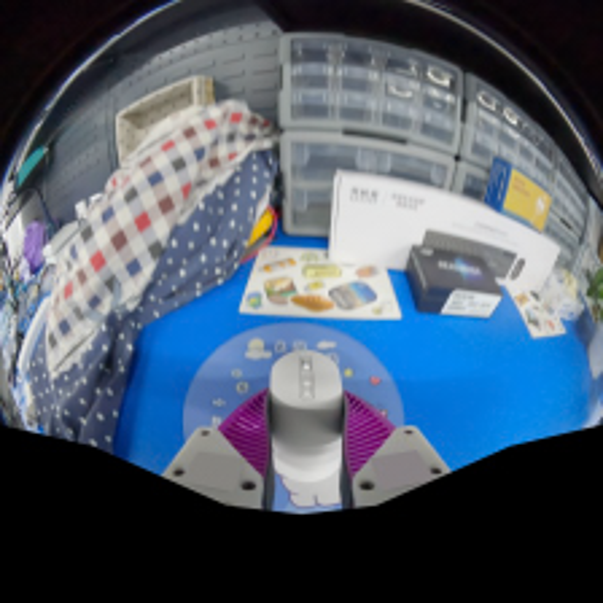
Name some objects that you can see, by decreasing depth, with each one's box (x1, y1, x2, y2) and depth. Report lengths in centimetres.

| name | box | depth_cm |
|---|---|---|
| food sticker sheet | [240, 248, 401, 320] | 33.7 |
| clear plastic drawer organizer | [280, 132, 455, 237] | 31.6 |
| clear plastic drawer organizer | [452, 162, 490, 202] | 27.6 |
| black box | [406, 245, 503, 318] | 26.6 |
| checkered cloth | [46, 100, 275, 377] | 23.7 |

